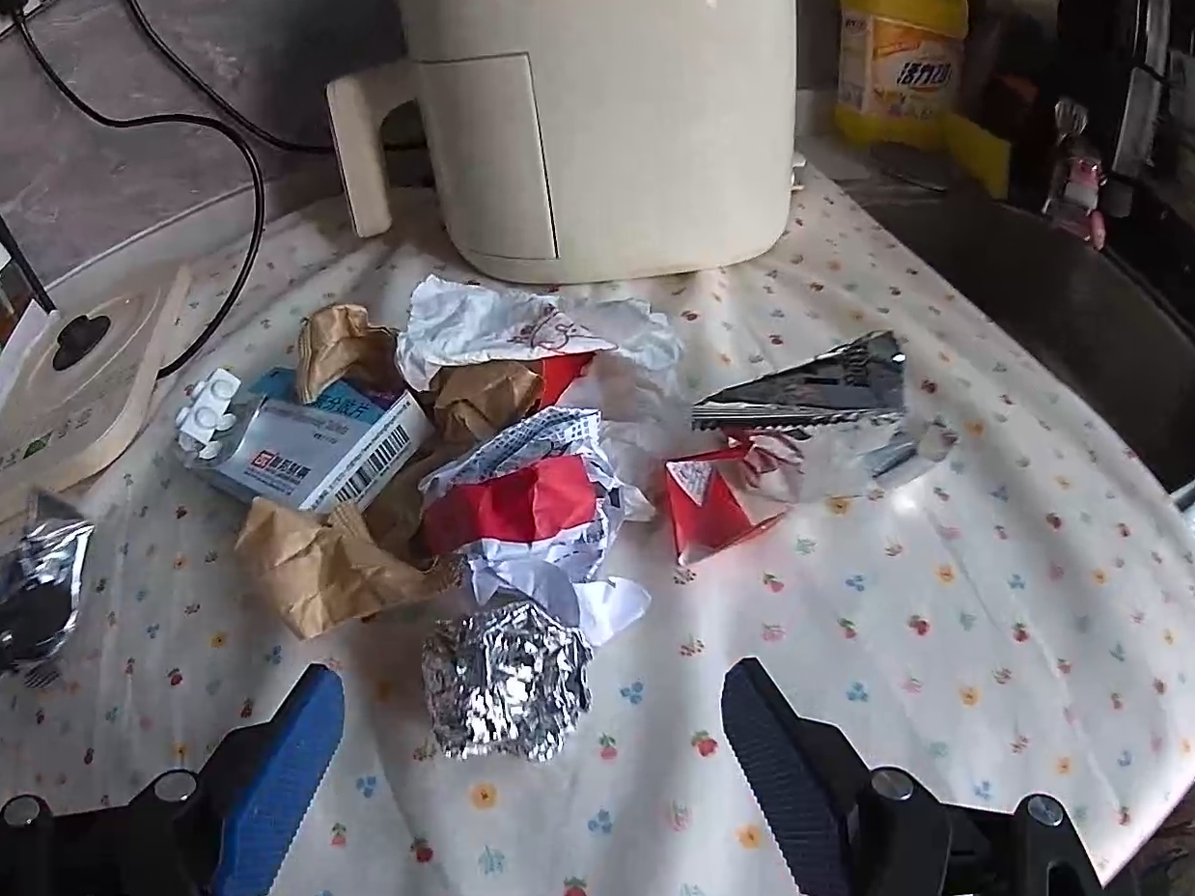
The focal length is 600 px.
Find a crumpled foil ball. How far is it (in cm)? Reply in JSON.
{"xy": [507, 682], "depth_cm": 14.9}
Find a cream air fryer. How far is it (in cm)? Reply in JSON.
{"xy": [589, 49], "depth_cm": 19.6}
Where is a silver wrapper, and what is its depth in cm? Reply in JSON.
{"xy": [820, 397], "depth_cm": 15.7}
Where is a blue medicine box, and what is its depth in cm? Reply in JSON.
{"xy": [319, 450], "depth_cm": 20.9}
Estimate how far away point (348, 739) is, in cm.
17.7
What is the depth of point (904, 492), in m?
0.202
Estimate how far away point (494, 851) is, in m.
0.151
